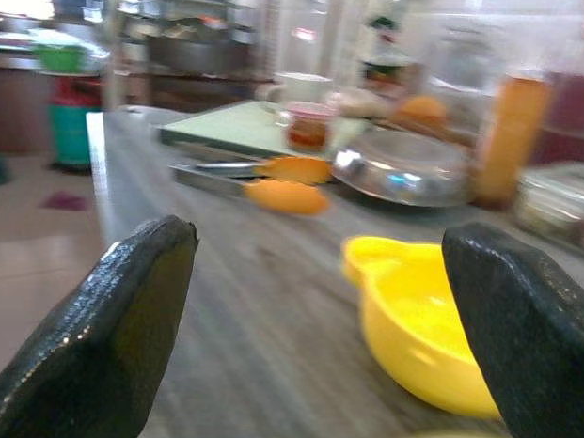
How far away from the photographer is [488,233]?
8.5cm

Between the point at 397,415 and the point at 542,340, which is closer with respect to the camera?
the point at 542,340

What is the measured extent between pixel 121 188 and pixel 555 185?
0.46m

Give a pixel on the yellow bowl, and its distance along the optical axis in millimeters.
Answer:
[422, 338], 170 millimeters

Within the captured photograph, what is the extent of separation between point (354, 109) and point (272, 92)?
8.38 inches

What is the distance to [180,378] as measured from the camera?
0.20m

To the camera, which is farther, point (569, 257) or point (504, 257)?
point (569, 257)

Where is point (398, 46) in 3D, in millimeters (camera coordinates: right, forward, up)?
(231, 827, 376)

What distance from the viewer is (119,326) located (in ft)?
0.20

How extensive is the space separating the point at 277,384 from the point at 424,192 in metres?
0.29

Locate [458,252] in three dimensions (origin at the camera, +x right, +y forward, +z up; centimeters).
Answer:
(4.0, 9.2, -0.8)

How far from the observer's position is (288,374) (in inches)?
8.38

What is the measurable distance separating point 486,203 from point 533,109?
119 millimetres

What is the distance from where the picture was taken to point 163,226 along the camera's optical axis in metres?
0.09

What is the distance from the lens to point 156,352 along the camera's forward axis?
75 millimetres

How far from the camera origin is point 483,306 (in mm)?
80

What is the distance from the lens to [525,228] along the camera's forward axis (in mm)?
432

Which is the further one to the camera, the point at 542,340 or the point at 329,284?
the point at 329,284
